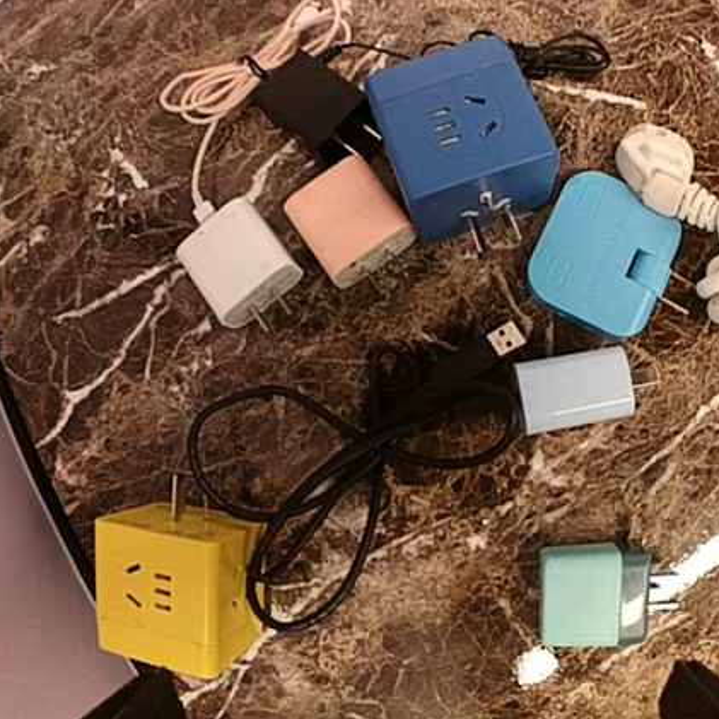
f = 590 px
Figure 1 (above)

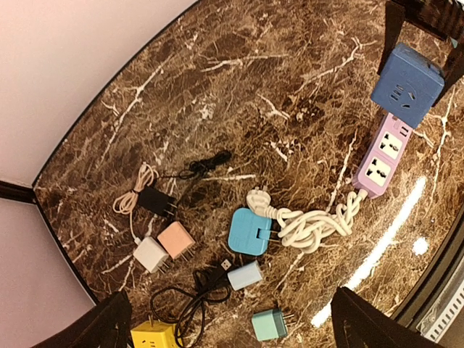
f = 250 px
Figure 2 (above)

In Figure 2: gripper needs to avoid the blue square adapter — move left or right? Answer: left
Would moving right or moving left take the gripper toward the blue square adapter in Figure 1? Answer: right
